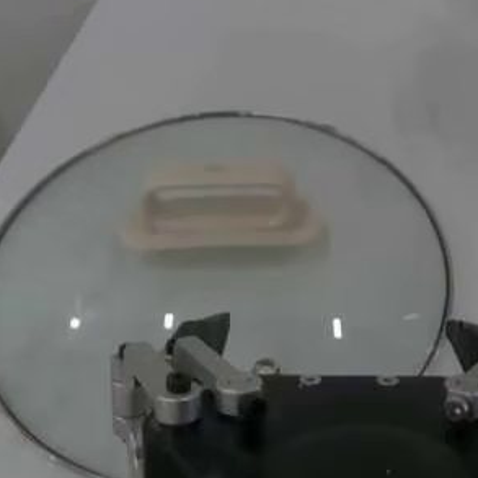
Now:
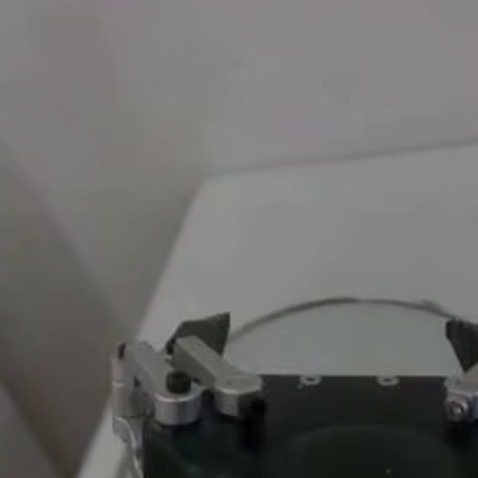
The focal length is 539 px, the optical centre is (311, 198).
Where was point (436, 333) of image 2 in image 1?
[328, 154]
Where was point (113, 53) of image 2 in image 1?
out of view
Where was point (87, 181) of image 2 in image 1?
out of view
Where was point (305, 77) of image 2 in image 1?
out of view
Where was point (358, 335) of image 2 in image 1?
[251, 149]
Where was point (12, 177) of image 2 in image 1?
out of view
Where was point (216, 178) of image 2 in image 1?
out of view
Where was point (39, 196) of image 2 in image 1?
out of view
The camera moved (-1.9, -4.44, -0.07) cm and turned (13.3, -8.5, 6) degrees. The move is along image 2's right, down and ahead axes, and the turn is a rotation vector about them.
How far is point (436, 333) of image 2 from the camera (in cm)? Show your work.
In image 1: (328, 154)
Lens distortion: small
Without the rotation = (328, 154) rotated by (-13.3, 8.5, -6) degrees = (412, 274)
Shift in y = 274 - 333 = -59 px
Pixels from centre = 274 - 198 = 76 px
Depth = (focal length * move down - pixels from centre * move ahead) / shift = (539 * (-4.44) - 76 * (-0.07)) / (-59) = (-2393.16 - (-5.32)) / (-59) = -2387.84 / (-59) = 40.5 cm
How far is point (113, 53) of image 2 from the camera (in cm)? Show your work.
In image 1: out of view, so can't triangulate
Depth ≈ 61.3 cm
